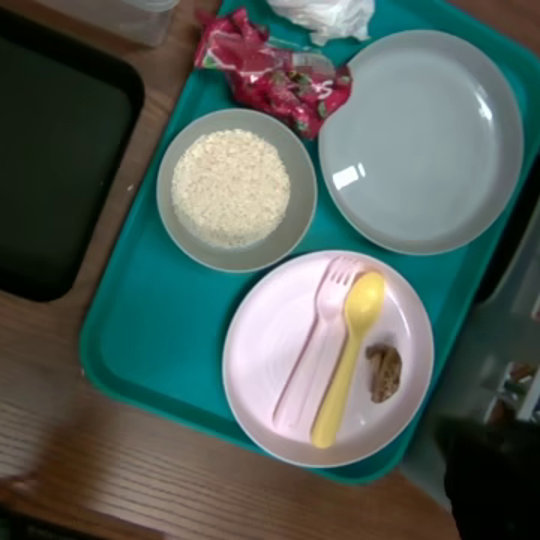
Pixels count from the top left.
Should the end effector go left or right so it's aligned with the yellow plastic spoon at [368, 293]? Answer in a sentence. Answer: The yellow plastic spoon lies to the gripper's right.
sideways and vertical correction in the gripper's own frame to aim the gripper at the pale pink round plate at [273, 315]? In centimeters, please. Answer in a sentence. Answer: Aligning the claw with the pale pink round plate at [273, 315] in the gripper's own frame takes 4.8 centimeters to the right and 14.5 centimeters down.
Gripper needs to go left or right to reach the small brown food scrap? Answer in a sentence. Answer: To line up with the small brown food scrap, the gripper must shift right.
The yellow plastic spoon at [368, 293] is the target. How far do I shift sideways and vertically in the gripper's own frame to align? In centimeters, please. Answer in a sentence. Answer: To center the yellow plastic spoon at [368, 293] on the tool axis, the gripper moves 12.9 centimeters to the right and 12.8 centimeters down.
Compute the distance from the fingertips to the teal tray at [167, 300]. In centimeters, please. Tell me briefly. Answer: Distance from the fingertips to the teal tray: 31.3 centimeters.
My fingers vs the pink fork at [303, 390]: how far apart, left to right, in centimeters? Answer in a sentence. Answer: Lining my fingers up with the pink fork takes a sideways move of 7.5 centimeters to the right.
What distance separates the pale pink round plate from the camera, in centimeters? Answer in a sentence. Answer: The estimated depth of the pale pink round plate from the camera is 41.6 centimeters.
